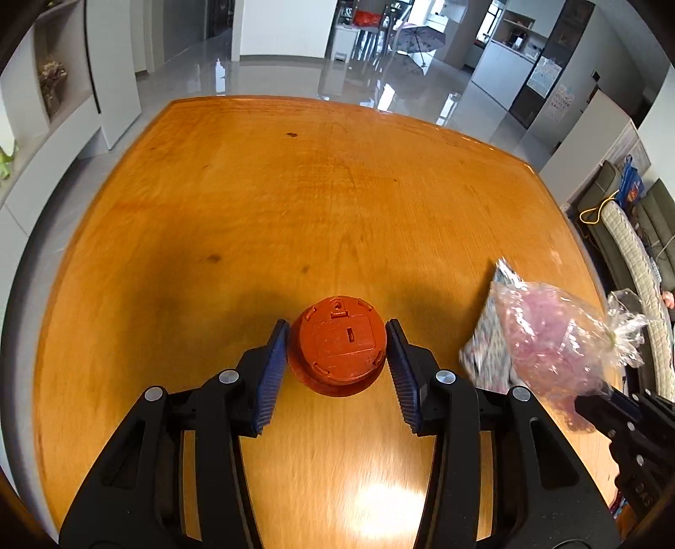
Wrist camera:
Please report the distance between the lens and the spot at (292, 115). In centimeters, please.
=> Depth: 31 cm.
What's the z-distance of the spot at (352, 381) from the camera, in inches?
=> It's about 3 in away.
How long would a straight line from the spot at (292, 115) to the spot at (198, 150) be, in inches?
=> roughly 6 in
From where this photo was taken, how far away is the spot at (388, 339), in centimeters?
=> The spot at (388, 339) sits about 11 cm away.
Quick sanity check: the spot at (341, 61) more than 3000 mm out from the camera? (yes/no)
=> No
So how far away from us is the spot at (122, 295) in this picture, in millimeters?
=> Around 150 mm.
